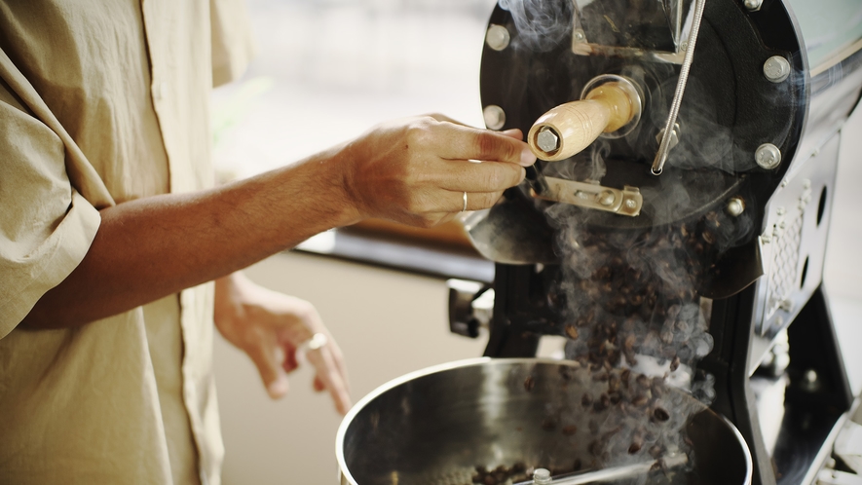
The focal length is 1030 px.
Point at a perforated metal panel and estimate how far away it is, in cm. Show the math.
Pixel: (784, 261)
Opposite edges: (770, 317), (794, 211)
Span in the image = √((794 − 770)² + (317 − 211)²) = 109 px
True span ≈ 9.8 cm
Depth = focal length × true span ÷ span in the image = 1030 × 9.8 ÷ 109 = 92.6 cm
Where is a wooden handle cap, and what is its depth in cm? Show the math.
Pixel: (580, 123)
Opposite edges: (531, 148), (629, 96)
Span in the image = √((629 − 531)² + (148 − 96)²) = 111 px
True span ≈ 8.0 cm
Depth = focal length × true span ÷ span in the image = 1030 × 8.0 ÷ 111 = 74.2 cm
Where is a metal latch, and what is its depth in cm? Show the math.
Pixel: (593, 196)
Opposite edges: (531, 190), (643, 204)
Span in the image = √((643 − 531)² + (204 − 190)²) = 113 px
True span ≈ 9.3 cm
Depth = focal length × true span ÷ span in the image = 1030 × 9.3 ÷ 113 = 84.8 cm
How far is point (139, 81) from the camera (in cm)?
102.3
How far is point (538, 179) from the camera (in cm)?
87.7
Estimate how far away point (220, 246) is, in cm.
91.3
